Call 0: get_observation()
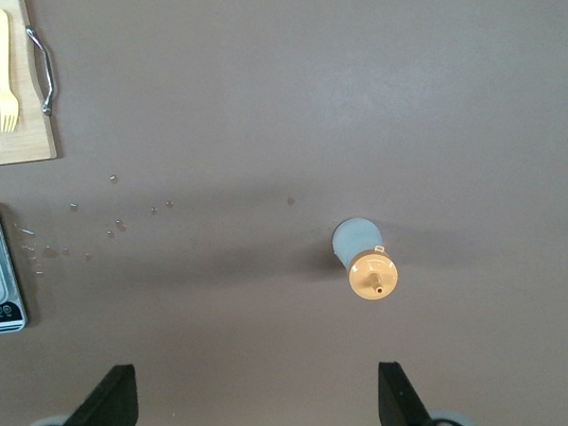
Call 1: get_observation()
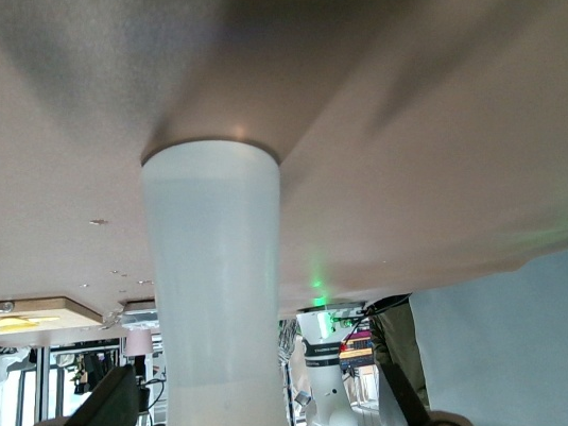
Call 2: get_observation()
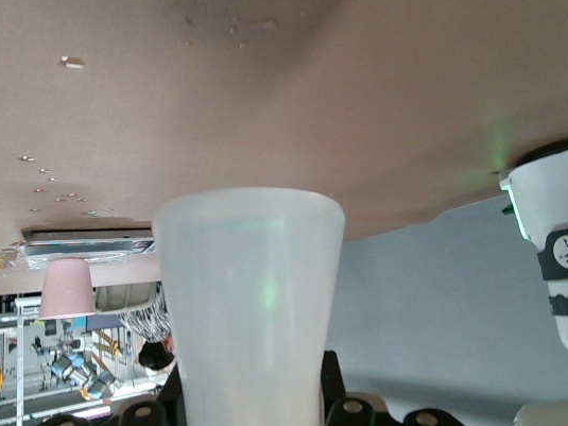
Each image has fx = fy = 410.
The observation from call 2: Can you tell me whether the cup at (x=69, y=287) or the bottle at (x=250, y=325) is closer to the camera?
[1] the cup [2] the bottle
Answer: 2
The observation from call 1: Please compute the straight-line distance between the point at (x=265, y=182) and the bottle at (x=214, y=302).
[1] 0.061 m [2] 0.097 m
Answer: 1
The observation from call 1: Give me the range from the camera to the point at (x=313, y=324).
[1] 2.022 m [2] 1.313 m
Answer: 2
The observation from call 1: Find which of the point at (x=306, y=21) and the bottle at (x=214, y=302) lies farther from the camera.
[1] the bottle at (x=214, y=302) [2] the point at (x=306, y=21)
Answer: 1
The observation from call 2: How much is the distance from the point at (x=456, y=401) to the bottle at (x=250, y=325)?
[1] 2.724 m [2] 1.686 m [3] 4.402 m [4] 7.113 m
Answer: 2
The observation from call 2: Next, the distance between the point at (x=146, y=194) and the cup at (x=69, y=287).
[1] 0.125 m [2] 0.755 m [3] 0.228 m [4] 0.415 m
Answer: 3
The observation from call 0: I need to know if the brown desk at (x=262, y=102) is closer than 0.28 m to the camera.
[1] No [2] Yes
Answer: 1
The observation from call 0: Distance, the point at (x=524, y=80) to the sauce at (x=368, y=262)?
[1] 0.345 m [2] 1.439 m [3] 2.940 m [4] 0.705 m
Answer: 1
